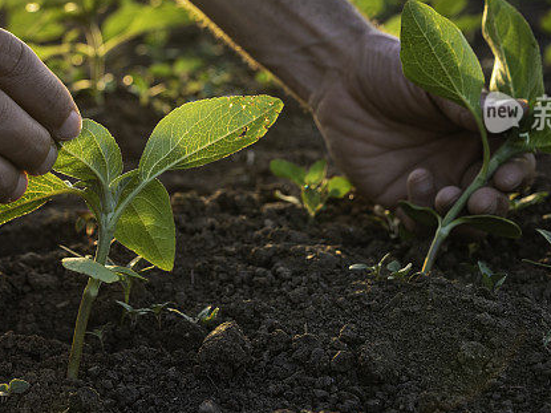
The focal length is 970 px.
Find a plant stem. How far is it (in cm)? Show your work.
Location: (89, 295)
Endpoints: (69, 376), (108, 201)
Size in pixels = sqrt((108 - 69)**2 + (376 - 201)**2) = 179 px
Real size ~ 7.4 cm
Depth = focal length * real size / size in pixels = 970 * 7.4 / 179 = 40.1 cm
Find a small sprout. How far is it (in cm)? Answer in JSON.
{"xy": [128, 190], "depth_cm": 42.0}
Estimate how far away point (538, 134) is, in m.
0.461
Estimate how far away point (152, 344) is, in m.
0.437
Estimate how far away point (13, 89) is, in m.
0.385
